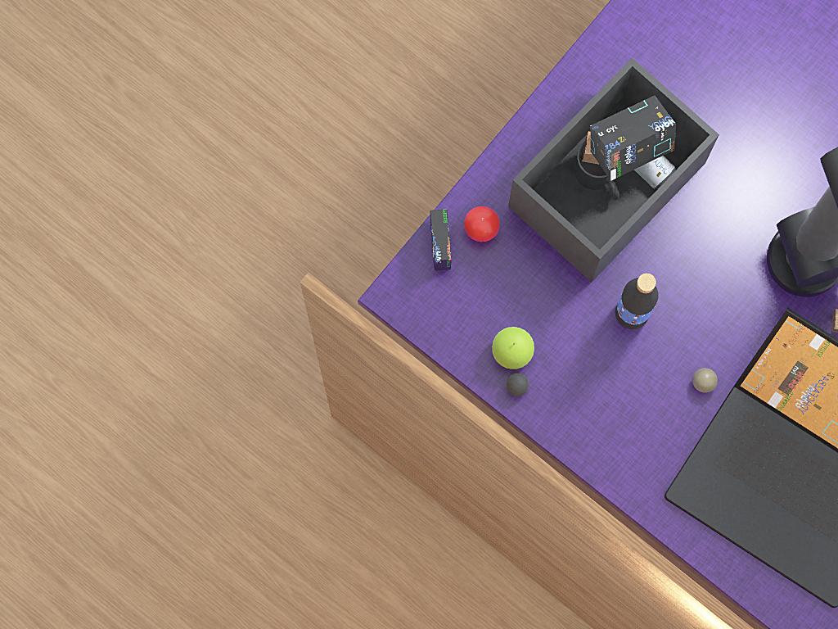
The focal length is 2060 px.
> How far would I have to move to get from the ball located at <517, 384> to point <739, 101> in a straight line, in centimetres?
The distance from the ball located at <517, 384> to point <739, 101> is 66 cm.
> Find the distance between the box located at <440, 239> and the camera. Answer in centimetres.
In camera coordinates, the box located at <440, 239> has a depth of 356 cm.
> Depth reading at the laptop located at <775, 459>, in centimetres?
The laptop located at <775, 459> lies at roughly 354 cm from the camera.
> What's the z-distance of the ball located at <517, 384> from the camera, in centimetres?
The distance between the lens and the ball located at <517, 384> is 354 cm.
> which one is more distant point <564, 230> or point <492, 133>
Out of point <564, 230> and point <492, 133>, the one further from the camera is point <492, 133>.
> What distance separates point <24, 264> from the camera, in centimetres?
The distance from the camera to point <24, 264> is 442 cm.
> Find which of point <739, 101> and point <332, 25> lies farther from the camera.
In terms of distance to the camera, between point <739, 101> and point <332, 25> the larger belongs to point <332, 25>.
